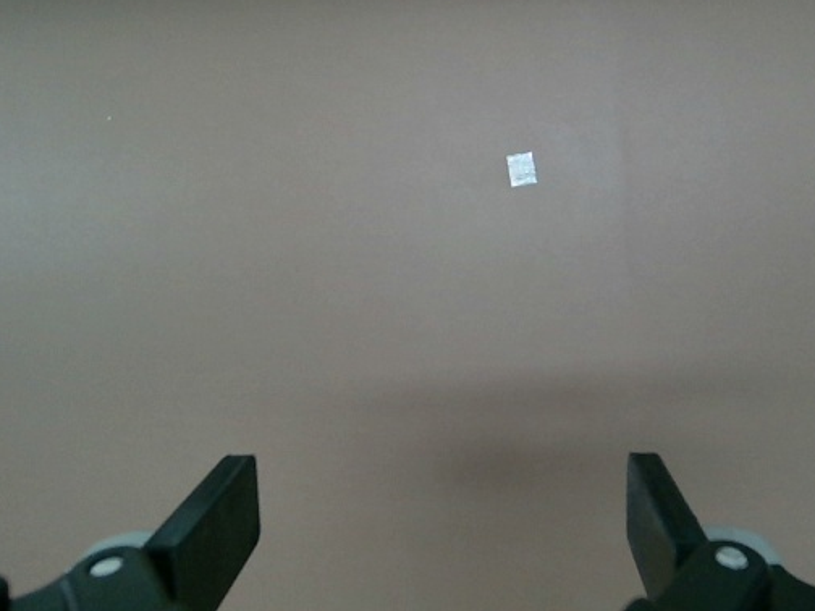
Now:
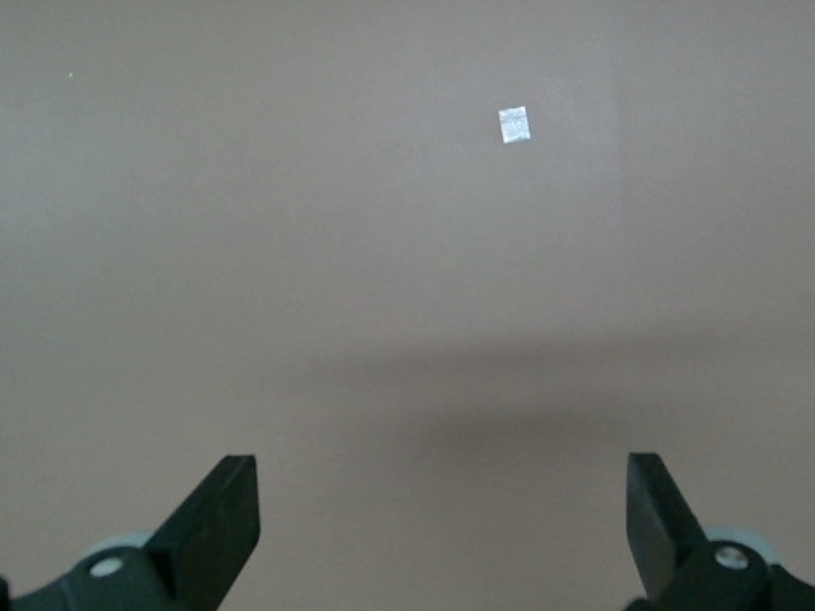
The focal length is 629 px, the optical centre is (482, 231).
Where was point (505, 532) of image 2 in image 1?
[507, 573]
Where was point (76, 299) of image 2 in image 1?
[103, 329]
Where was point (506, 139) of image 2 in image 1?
[514, 183]
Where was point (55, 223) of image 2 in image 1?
[87, 257]
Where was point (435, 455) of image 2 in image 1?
[439, 491]
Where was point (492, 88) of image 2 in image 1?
[501, 134]
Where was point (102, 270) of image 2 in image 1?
[128, 302]
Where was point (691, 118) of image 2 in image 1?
[694, 165]
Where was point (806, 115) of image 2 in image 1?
[808, 163]
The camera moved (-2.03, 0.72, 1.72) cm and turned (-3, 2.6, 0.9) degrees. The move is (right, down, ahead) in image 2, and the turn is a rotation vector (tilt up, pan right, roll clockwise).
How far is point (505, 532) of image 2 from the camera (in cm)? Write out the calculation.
In image 1: (507, 573)
Lens distortion: small
Without the rotation = (507, 573) rotated by (3, -2.6, -0.9) degrees = (483, 531)
Shift in x = 483 - 505 = -22 px
Pixels from centre = 483 - 482 = 1 px
Depth = (focal length × move right - pixels from centre × move ahead) / shift = (629 × (-2.03) - 1 × 1.72) / (-22) = (-1276.87 - 1.72) / (-22) = -1278.59 / (-22) = 58.1 cm
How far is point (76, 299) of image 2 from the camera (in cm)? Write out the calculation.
In image 1: (103, 329)
Lens distortion: small
Without the rotation = (103, 329) rotated by (3, -2.6, -0.9) degrees = (67, 304)
Shift in x = 67 - 76 = -9 px, too small to triangulate
Estimated depth ≈ 59.2 cm
